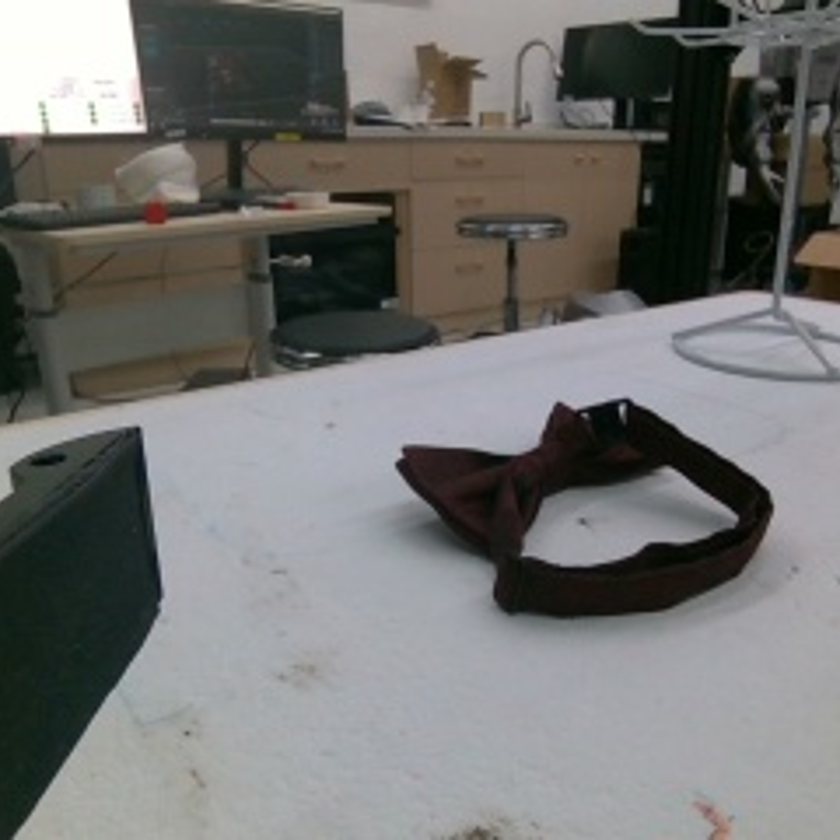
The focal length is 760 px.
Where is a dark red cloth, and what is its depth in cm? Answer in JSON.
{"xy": [607, 442], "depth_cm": 31.6}
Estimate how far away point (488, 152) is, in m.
3.002
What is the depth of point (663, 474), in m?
0.333
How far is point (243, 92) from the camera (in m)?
1.877
